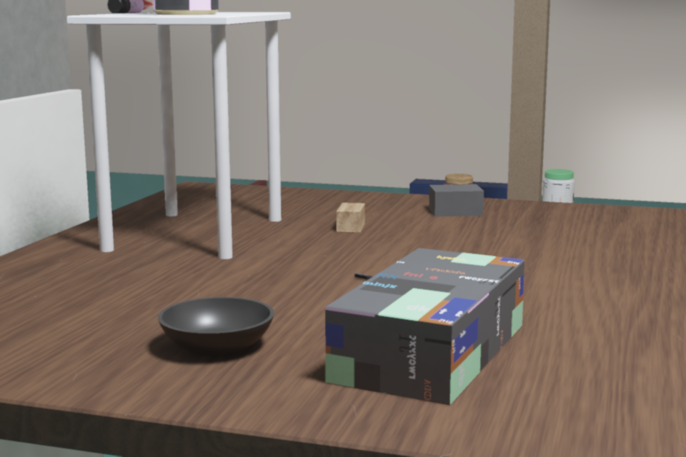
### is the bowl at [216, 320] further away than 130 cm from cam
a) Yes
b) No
b

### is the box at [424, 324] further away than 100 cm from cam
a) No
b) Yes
a

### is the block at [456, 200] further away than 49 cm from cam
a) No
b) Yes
b

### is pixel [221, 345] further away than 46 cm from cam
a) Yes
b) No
a

